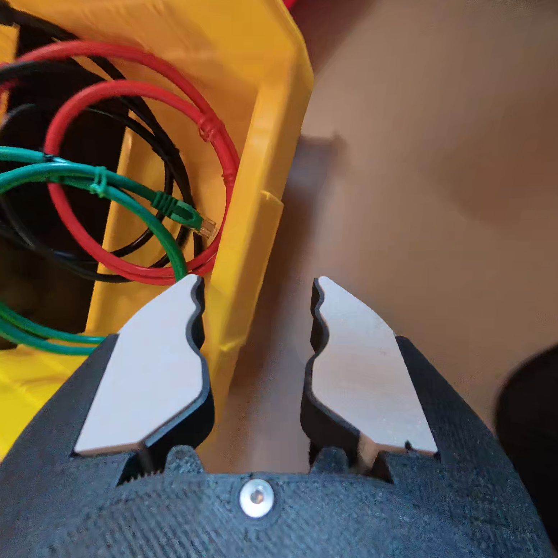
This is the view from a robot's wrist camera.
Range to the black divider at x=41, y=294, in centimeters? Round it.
19 centimetres or so.
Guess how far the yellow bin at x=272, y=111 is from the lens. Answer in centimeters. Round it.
I'd estimate 13 centimetres.
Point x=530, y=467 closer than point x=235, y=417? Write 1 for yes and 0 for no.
1
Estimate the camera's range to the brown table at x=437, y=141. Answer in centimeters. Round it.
That's 16 centimetres.
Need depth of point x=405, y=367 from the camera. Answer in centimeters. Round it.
8 centimetres from the camera.
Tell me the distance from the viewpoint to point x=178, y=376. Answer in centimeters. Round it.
Roughly 7 centimetres.
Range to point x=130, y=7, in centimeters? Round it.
Maybe 13 centimetres.
